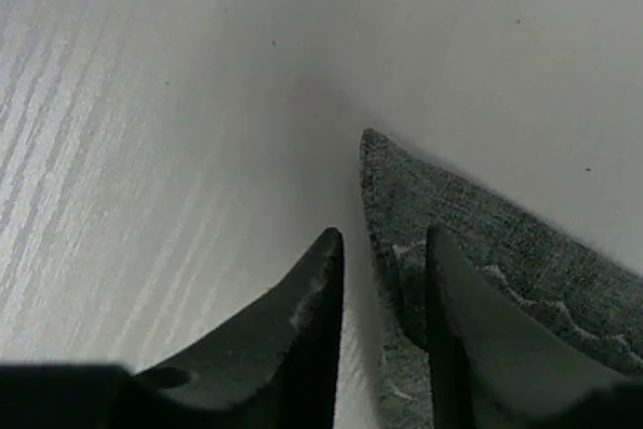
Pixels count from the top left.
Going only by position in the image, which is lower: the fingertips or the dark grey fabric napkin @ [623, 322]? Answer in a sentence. In the image, the dark grey fabric napkin @ [623, 322] appears lower than the fingertips.
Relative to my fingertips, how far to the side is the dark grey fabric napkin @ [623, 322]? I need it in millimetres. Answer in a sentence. The off-center distance of the dark grey fabric napkin @ [623, 322] from the gripper centerline is 67 millimetres to the right.
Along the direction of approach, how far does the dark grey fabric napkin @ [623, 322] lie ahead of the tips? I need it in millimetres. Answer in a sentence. The forward distance from the fingertips along the gripper's axis to the dark grey fabric napkin @ [623, 322] is 6 millimetres.
